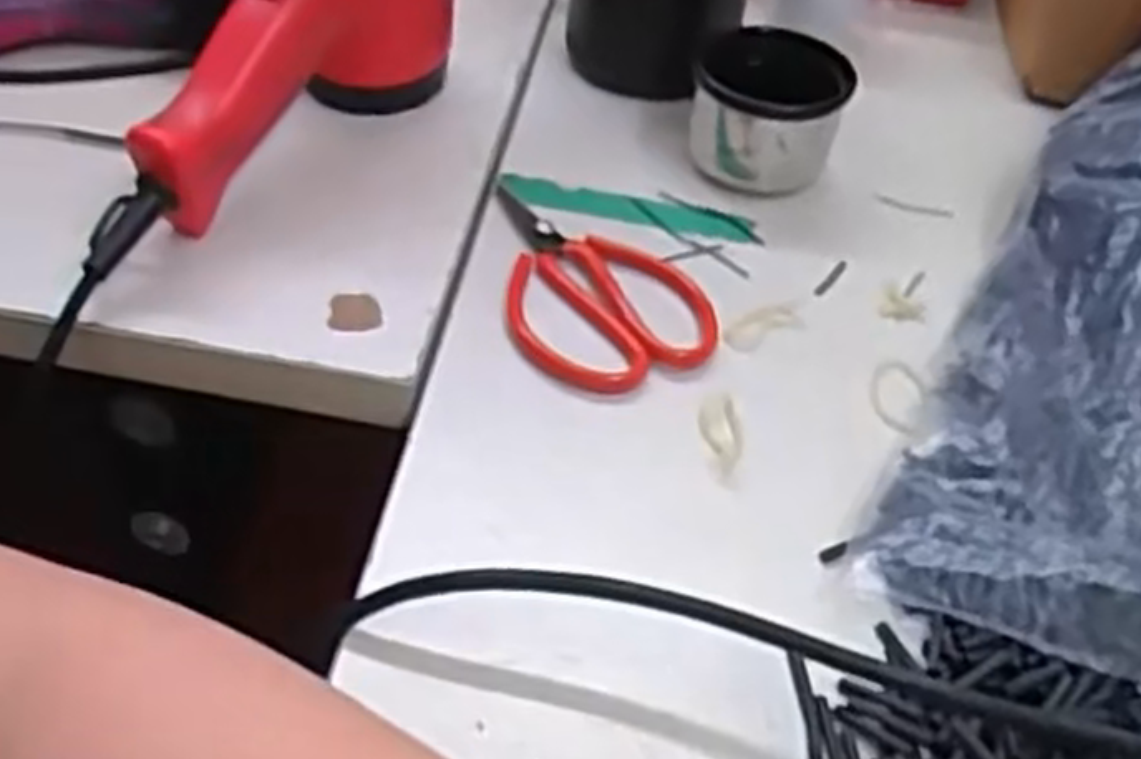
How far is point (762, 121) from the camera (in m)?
0.564
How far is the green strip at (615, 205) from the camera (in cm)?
58.8
